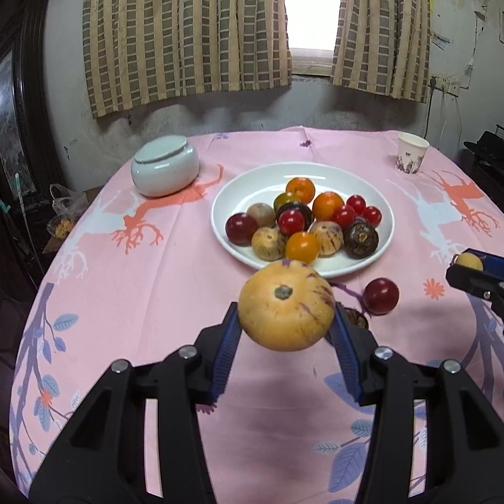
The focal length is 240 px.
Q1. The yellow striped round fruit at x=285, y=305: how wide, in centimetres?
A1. 4.3 centimetres.

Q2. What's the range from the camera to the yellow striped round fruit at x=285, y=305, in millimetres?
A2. 100 millimetres.

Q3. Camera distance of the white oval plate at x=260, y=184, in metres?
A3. 0.391 metres.

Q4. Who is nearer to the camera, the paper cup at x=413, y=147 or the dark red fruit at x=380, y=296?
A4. The dark red fruit.

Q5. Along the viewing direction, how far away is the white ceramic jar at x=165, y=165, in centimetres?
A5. 36.0 centimetres.

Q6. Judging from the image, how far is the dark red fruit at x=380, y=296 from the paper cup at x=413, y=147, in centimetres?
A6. 34.9 centimetres.

